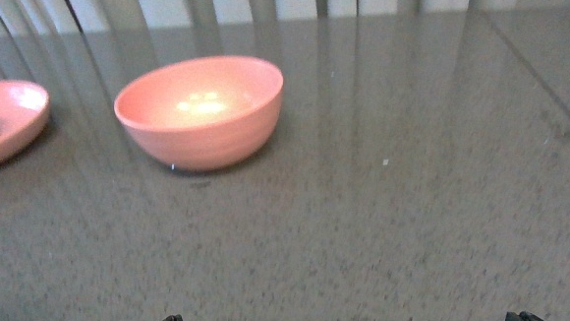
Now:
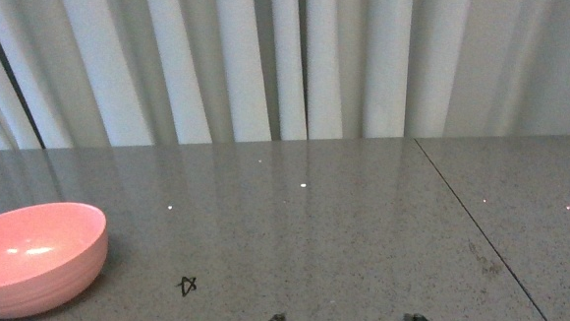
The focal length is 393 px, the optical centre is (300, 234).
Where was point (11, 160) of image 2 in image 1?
[50, 44]
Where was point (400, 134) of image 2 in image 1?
[464, 7]
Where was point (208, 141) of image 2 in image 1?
[249, 19]
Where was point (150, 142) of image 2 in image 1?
[188, 22]
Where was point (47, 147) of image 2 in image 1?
[84, 30]
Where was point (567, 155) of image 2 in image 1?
out of view
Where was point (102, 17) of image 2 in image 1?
out of view
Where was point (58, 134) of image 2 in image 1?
[95, 16]
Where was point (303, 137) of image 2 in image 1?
[352, 13]
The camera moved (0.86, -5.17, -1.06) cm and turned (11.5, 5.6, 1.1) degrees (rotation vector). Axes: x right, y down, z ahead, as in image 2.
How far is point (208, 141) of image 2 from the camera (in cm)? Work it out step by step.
In image 1: (249, 19)
Lens distortion: small
Corrected for the turn = (249, 19) rotated by (-11.5, -5.6, -1.1) degrees = (212, 111)
Disparity in y = 111 - 141 = -30 px
Pixels from centre = 111 - 234 = -123 px
Depth = (focal length * move down - pixels from centre * move ahead) / disparity = (393 * (-5.17) - (-123) * (-1.06)) / (-30) = (-2031.81 - 130.38) / (-30) = -2162.19 / (-30) = 72.1 cm
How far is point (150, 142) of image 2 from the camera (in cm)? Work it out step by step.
In image 1: (188, 22)
Lens distortion: small
Corrected for the turn = (188, 22) rotated by (-11.5, -5.6, -1.1) degrees = (153, 112)
Disparity in y = 112 - 142 = -30 px
Pixels from centre = 112 - 234 = -122 px
Depth = (focal length * move down - pixels from centre * move ahead) / disparity = (393 * (-5.17) - (-122) * (-1.06)) / (-30) = (-2031.81 - 129.32) / (-30) = -2161.13 / (-30) = 72.0 cm
